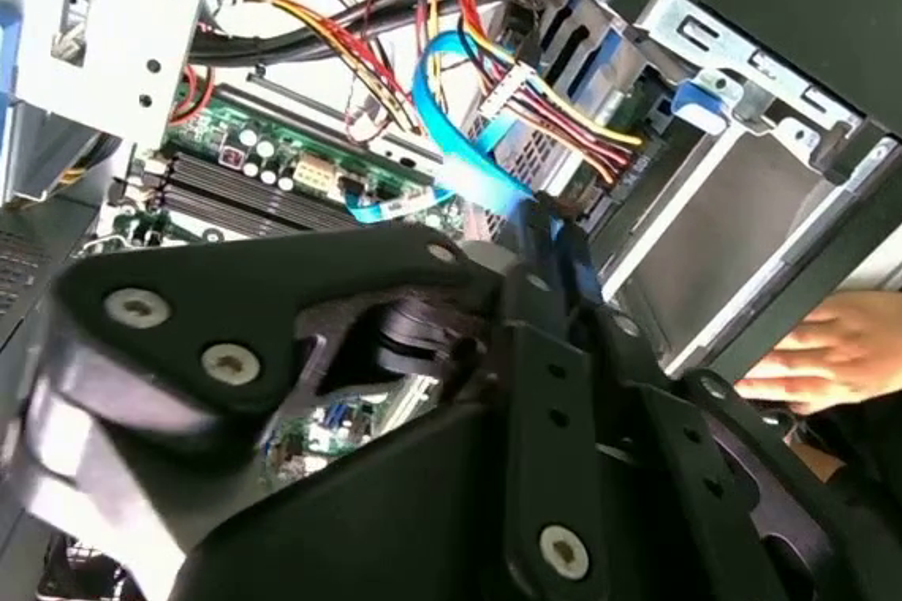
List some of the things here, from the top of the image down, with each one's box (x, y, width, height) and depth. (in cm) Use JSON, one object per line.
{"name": "white cable connector", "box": [478, 62, 55, 58], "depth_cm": 17.2}
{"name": "green circuit board", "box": [168, 96, 264, 103], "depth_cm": 31.6}

